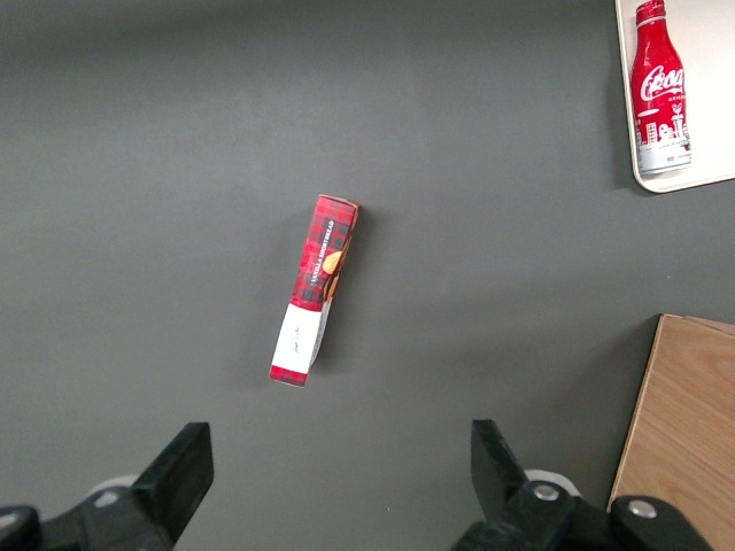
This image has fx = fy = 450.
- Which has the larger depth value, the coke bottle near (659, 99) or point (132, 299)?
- Point (132, 299) is further away.
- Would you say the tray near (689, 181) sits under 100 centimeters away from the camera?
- Yes.
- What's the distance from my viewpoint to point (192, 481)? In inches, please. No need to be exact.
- It's 5 inches away.
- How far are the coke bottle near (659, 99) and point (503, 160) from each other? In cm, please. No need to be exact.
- My estimate is 17 centimeters.
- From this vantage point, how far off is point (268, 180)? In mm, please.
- It's roughly 544 millimeters from the lens.
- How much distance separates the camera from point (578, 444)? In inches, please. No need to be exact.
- Estimated at 24 inches.
